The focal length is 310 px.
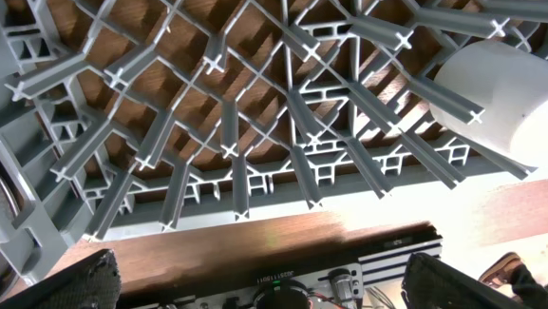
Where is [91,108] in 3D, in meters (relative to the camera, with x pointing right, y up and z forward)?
(-0.154, 0.038, 0.253)

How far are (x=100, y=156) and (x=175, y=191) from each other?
3.24 inches

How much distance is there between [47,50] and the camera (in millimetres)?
223

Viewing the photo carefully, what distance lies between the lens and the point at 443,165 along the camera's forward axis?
24.4 cm

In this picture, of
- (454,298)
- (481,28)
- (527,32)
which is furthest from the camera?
(527,32)

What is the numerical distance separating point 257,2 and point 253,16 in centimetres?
1.2

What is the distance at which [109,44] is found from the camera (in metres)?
0.24

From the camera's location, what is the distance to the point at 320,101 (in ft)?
0.86

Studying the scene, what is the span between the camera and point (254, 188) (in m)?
0.30

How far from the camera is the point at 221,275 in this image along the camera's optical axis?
1.245 feet

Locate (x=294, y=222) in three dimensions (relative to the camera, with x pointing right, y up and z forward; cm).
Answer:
(2.3, -7.8, 35.2)

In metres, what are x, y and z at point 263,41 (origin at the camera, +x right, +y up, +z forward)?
(-0.009, 0.091, 0.249)

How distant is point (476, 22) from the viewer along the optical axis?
18.7 cm

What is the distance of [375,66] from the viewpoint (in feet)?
0.84

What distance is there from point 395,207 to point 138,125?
289 millimetres

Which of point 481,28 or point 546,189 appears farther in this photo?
point 546,189

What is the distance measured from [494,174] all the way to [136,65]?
1.098 ft

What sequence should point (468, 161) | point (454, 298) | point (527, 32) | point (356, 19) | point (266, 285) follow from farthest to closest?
1. point (266, 285)
2. point (468, 161)
3. point (527, 32)
4. point (356, 19)
5. point (454, 298)

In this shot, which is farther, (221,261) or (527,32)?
(221,261)

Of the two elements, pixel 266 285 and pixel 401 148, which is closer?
pixel 401 148

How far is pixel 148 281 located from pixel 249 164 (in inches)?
8.33

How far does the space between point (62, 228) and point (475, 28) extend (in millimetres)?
335

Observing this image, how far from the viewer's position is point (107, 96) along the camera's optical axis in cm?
25.4
